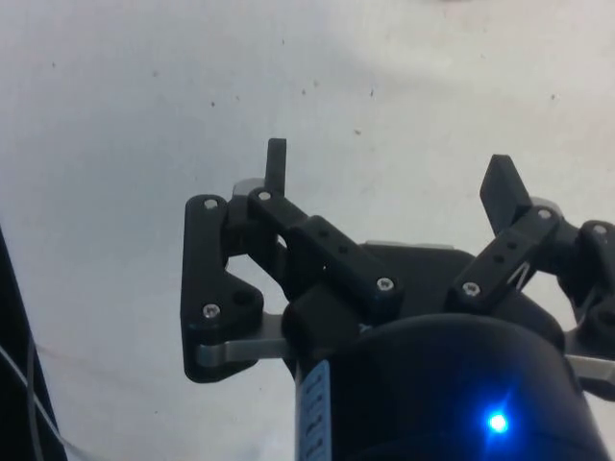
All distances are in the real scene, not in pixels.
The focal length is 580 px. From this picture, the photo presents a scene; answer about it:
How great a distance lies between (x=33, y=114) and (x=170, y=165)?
10.5cm

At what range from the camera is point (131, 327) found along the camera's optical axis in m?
0.594

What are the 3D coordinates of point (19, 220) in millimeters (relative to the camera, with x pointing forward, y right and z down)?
(508, -250, -18)

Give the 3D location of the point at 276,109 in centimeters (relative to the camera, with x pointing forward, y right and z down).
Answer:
(43.2, -2.5, -9.7)

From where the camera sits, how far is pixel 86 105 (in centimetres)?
43.4

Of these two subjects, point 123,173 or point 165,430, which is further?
point 165,430

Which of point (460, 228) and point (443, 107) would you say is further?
point (460, 228)

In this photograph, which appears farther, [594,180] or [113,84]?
[594,180]

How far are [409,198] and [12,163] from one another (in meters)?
0.320

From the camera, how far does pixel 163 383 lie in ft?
2.145

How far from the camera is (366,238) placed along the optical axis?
50.7 centimetres

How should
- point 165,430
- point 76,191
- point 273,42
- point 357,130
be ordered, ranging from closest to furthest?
point 273,42 < point 357,130 < point 76,191 < point 165,430

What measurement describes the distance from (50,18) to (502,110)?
12.56 inches

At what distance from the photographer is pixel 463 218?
49.0cm

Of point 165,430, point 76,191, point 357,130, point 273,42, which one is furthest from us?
point 165,430

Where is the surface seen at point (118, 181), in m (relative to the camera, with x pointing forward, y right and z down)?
(0.478, -0.156, -0.049)

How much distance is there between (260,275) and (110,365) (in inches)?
8.66

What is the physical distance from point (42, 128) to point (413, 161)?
11.22 inches

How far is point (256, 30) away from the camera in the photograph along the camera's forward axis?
0.395 m

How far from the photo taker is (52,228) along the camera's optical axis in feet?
1.681

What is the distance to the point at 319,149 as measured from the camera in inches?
17.79

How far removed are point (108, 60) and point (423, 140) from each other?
0.770ft

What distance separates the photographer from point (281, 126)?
0.440 metres
